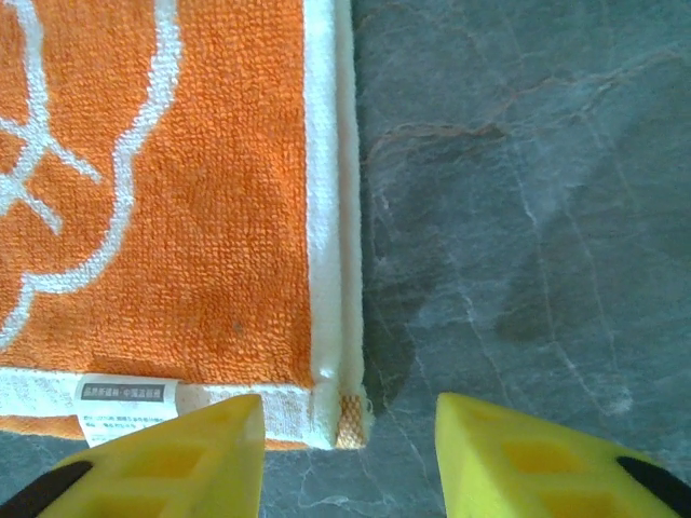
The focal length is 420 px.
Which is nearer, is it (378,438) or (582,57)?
(582,57)

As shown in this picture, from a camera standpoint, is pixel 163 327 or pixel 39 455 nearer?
pixel 163 327

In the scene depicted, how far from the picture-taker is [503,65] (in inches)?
3.40

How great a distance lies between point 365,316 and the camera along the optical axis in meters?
0.103

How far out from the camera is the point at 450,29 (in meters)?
0.088

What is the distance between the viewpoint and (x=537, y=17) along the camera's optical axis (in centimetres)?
8.3

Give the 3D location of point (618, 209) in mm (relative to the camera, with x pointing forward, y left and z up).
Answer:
(86, -55, 9)

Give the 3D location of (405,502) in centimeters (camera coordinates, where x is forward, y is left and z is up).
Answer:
(10.9, -1.4, -6.4)

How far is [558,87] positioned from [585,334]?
52 millimetres

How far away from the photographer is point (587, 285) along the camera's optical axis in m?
0.090

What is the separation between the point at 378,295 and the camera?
0.333 ft

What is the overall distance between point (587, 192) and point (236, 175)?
77 mm

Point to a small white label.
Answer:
(131,390)

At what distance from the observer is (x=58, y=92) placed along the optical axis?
108 mm

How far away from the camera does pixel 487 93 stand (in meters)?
0.088

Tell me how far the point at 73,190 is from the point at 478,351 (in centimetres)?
11.0

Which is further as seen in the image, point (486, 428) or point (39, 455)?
point (39, 455)

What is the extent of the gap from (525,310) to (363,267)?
3.8cm
